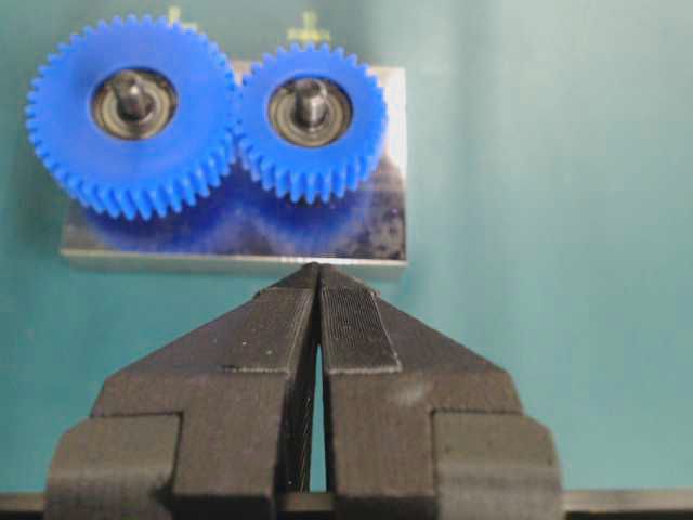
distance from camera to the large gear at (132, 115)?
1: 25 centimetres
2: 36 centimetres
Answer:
1
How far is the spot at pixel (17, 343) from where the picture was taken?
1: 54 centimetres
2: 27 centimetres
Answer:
2
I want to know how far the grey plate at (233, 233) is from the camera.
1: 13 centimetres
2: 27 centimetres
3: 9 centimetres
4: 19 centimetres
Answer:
2
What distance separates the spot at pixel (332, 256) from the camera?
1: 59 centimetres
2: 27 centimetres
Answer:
2
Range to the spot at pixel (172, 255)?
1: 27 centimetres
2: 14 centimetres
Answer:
1
